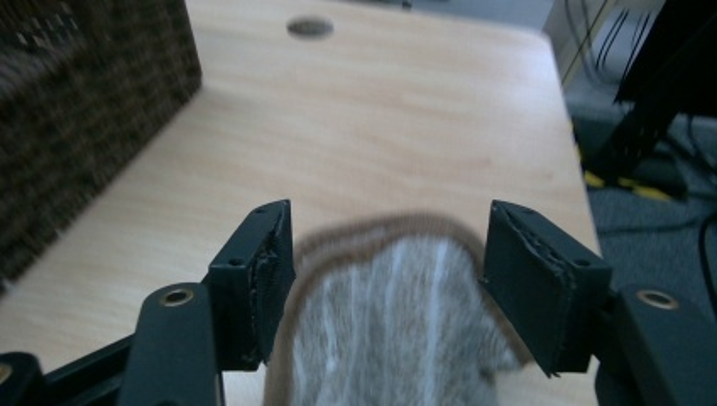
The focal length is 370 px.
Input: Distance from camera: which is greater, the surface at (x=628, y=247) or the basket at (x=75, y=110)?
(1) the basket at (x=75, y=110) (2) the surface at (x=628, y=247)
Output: (2)
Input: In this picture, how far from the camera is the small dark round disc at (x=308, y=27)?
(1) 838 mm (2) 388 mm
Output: (2)
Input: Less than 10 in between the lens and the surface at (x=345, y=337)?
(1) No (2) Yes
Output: (2)
